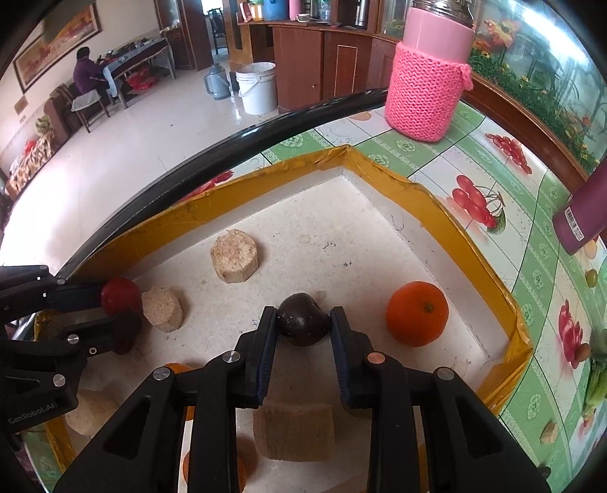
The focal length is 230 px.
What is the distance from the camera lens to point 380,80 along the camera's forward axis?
89.7 centimetres

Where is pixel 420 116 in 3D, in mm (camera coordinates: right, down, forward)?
(117, -135, 180)

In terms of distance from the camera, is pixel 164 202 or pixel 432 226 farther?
pixel 164 202

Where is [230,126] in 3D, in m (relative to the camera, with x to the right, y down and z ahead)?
(-0.518, -0.920, 1.467)

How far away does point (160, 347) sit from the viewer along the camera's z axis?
0.386ft

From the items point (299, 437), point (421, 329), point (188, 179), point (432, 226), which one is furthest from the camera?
point (188, 179)

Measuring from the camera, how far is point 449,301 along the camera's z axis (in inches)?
4.97

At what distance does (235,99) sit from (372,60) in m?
1.349

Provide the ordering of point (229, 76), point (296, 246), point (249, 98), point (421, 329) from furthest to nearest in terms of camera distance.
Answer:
point (229, 76) → point (249, 98) → point (296, 246) → point (421, 329)

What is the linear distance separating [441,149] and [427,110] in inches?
2.08

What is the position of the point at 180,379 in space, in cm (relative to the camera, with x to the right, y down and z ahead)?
(-4.4, 4.6, 6.8)

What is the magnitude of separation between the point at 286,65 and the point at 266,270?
57.77 inches

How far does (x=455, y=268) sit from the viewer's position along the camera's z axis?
114 millimetres

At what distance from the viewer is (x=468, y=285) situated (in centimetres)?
10.8

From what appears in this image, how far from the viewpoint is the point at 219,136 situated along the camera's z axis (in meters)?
1.415

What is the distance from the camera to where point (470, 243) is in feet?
0.326

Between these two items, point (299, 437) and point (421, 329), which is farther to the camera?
point (421, 329)

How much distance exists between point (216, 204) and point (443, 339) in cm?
16.4

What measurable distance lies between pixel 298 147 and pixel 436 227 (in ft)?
0.448

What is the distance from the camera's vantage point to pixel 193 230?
0.141 m

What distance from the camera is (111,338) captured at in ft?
0.317

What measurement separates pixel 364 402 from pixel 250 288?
0.304ft

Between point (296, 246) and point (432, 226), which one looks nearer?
point (432, 226)
